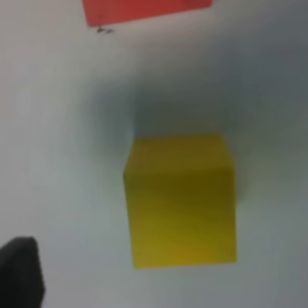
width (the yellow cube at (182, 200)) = 0.041 metres
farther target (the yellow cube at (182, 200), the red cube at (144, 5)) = the yellow cube
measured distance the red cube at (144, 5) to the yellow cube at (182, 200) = 0.070 metres
